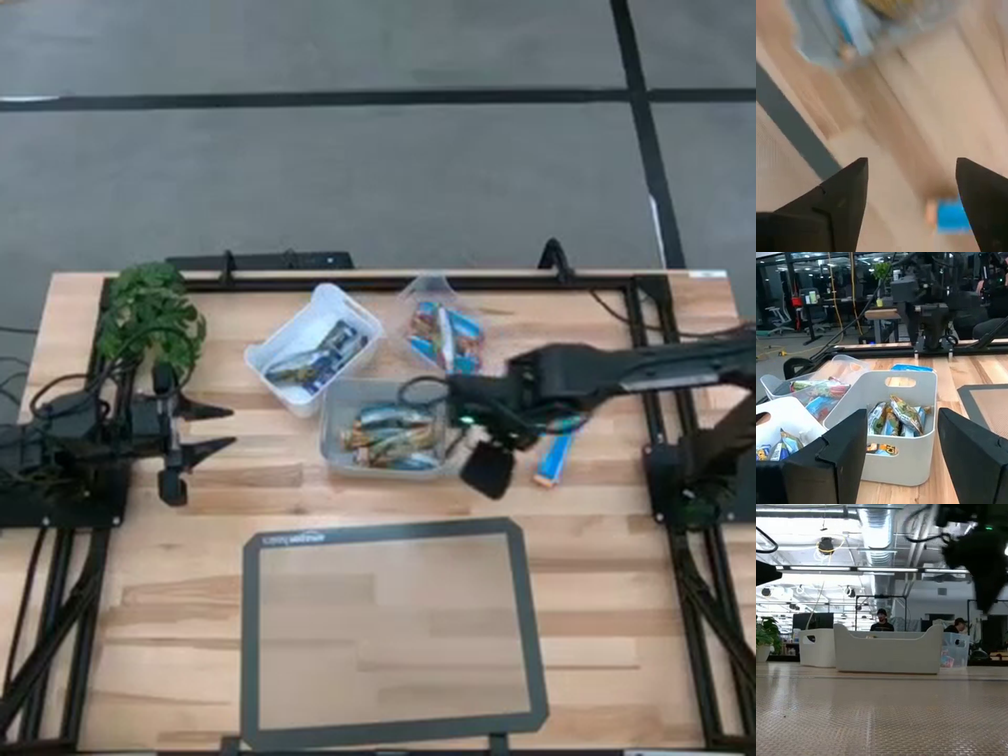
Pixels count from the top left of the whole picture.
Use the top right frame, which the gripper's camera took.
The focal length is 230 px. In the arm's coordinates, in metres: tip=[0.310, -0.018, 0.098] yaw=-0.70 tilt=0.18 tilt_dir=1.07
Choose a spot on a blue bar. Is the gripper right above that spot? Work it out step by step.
Blue bar: at (957, 214)
Going straight down, the gripper lands at: (906, 124)
Error right in the image ≈ 0.049 m
Error up in the image ≈ -0.079 m
Image right, in the arm's axes = (cos(yaw), sin(yaw)) = (cos(-0.70), sin(-0.70)) = (0.765, -0.644)
Image up, in the arm's axes = (-sin(yaw), cos(yaw)) = (0.644, 0.765)
Move = error right * image right + error up * image up = 0.049 * (0.765, -0.644) + (-0.079) * (0.644, 0.765) = (-0.013, -0.092) m
Goal = tip + move = (0.310, -0.018) + (-0.013, -0.092) = (0.297, -0.110) m
Length of the move = sqrt((-0.013)^2 + (-0.092)^2) = 0.093 m
Lined up (within 0.02 m)? 0.093 >= 0.02, so no
